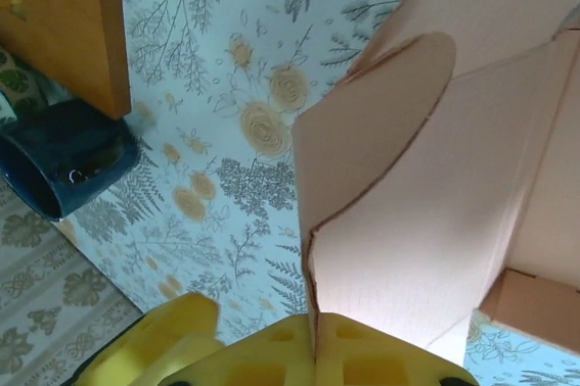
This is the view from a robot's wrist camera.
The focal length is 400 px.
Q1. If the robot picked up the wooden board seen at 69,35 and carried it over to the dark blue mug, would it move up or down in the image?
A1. Down.

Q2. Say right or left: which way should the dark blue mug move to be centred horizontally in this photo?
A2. Right.

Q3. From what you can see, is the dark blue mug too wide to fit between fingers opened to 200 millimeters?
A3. Nope.

